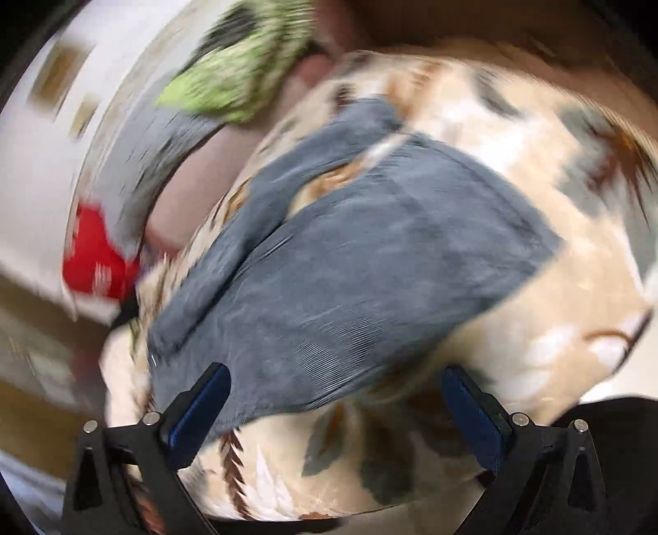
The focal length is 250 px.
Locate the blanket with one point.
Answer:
(554,309)

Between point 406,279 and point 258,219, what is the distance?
189 millimetres

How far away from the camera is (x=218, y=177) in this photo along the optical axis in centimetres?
61.1

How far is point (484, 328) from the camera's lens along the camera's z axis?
0.401 feet

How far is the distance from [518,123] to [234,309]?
34.7 cm

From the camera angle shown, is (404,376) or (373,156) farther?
(373,156)

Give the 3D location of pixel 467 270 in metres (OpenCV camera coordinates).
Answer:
(0.079, -0.011, 0.132)

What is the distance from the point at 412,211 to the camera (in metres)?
0.169

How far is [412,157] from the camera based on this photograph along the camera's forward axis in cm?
18.9

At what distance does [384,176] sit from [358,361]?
155 millimetres

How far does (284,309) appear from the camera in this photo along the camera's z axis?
0.225 meters

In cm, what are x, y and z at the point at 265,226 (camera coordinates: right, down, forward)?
(-7.7, -7.1, 27.6)

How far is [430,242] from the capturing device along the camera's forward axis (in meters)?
0.152

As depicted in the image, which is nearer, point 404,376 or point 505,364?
point 505,364

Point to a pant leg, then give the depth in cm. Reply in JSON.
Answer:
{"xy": [370, 263], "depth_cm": 18.1}

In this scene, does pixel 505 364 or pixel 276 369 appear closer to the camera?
pixel 505 364

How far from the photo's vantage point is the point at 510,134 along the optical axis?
0.135 metres

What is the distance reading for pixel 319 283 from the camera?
0.209 m

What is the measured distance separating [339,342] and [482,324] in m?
0.097
